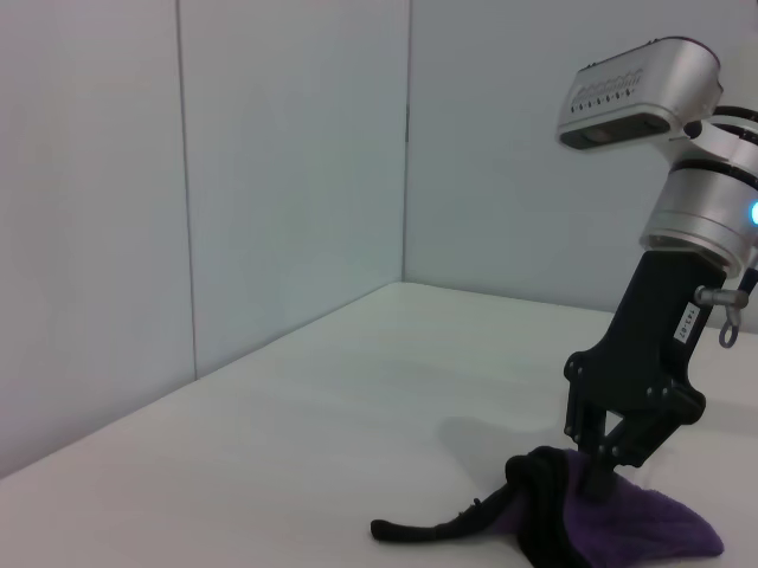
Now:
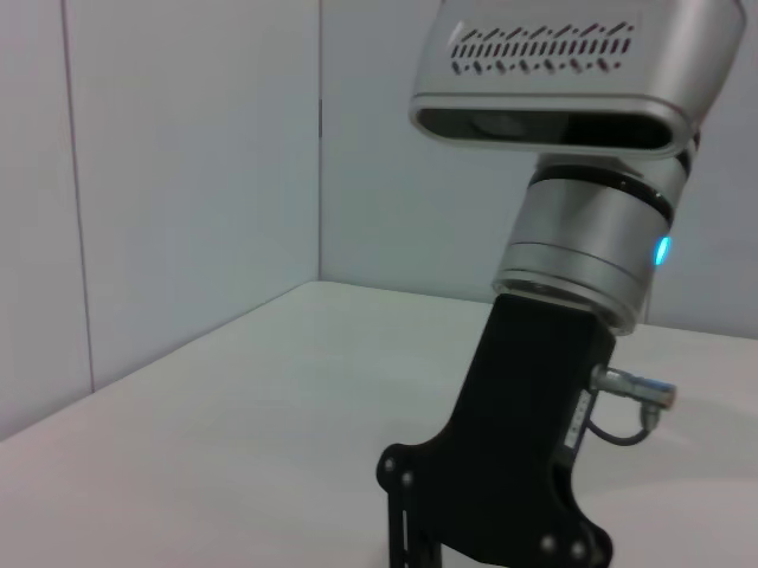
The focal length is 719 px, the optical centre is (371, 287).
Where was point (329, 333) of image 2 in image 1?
[414, 331]
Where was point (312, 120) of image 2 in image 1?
[399, 125]
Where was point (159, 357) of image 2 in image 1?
[255, 349]
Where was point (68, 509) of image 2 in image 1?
[180, 482]
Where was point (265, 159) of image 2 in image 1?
[355, 162]
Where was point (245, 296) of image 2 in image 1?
[333, 294]
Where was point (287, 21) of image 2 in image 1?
[379, 30]
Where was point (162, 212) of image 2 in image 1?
[261, 212]
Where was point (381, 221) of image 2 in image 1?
[465, 224]
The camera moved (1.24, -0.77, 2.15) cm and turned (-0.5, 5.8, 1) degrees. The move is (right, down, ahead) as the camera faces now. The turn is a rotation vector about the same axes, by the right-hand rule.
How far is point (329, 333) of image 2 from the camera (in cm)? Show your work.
Match in image 1: (414, 331)
Lens distortion: small
Without the rotation = (414, 331) rotated by (0.5, -5.8, -1) degrees = (342, 325)
Shift in x = 342 - 329 = 13 px
Pixels from centre = 342 - 371 = -29 px
Depth = (focal length * move right - pixels from centre * move ahead) / shift = (719 * 1.24 - (-29) * 2.15) / 13 = (891.56 - (-62.35)) / 13 = 953.91 / 13 = 73.4 cm
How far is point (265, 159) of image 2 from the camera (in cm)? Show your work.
Match in image 1: (355, 162)
Lens distortion: small
Without the rotation = (355, 162) rotated by (0.5, -5.8, -1) degrees = (279, 155)
Shift in x = 279 - 265 = 14 px
Pixels from centre = 279 - 371 = -92 px
Depth = (focal length * move right - pixels from centre * move ahead) / shift = (719 * 1.24 - (-92) * 2.15) / 14 = (891.56 - (-197.8)) / 14 = 1089.36 / 14 = 77.8 cm
